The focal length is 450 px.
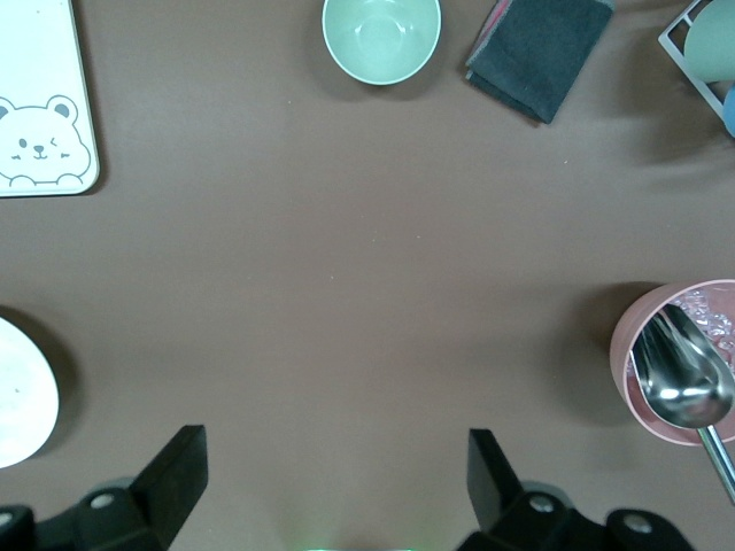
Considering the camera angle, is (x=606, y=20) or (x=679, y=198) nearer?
(x=606, y=20)

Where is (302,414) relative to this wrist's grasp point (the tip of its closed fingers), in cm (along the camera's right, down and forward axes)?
(-8.0, 12.6, 43.3)

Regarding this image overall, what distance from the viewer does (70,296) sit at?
56.2cm

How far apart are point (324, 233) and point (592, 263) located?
33.6 cm

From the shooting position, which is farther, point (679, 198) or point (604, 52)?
point (679, 198)

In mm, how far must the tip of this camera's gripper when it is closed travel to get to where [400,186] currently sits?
408

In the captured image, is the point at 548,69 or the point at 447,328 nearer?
the point at 548,69

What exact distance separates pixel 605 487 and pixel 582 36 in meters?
0.588

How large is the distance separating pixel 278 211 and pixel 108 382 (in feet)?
1.073

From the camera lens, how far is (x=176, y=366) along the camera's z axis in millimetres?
582

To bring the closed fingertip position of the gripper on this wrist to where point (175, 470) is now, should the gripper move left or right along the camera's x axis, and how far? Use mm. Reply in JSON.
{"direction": "left", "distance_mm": 45}

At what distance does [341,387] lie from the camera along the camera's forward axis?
0.589m

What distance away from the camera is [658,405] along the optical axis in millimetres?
513

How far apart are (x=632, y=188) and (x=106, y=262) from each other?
2.145ft

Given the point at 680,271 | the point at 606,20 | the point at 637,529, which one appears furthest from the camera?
the point at 680,271

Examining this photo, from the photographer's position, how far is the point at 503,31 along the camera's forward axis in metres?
0.476

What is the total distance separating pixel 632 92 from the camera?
510 mm

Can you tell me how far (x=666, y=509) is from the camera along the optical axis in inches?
24.76

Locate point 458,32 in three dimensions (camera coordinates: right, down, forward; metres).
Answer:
(0.100, -0.276, 0.497)

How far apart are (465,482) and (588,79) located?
21.29 inches

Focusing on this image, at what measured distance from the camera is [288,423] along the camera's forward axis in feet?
1.968

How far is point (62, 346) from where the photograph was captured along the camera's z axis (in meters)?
0.576

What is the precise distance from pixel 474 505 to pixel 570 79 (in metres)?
0.500

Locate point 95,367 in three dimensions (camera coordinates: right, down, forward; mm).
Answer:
(-363, 120, 582)

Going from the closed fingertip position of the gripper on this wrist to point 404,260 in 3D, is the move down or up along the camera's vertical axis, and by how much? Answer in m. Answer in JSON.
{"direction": "up", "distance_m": 0.081}

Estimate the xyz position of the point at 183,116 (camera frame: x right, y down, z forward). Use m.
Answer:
(-0.218, -0.188, 0.515)

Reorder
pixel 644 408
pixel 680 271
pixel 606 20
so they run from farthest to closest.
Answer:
pixel 680 271, pixel 644 408, pixel 606 20
